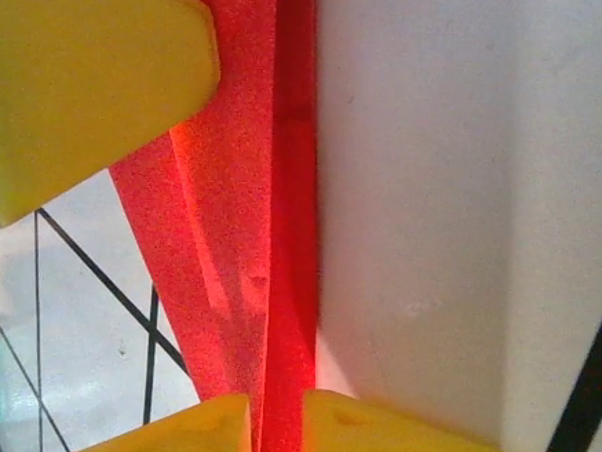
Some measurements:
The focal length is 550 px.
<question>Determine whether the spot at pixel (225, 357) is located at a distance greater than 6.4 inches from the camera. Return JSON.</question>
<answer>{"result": false}</answer>
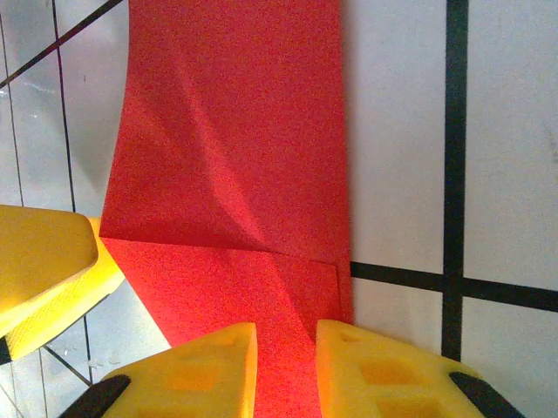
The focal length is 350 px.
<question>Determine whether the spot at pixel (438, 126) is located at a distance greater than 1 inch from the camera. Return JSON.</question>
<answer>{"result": true}</answer>
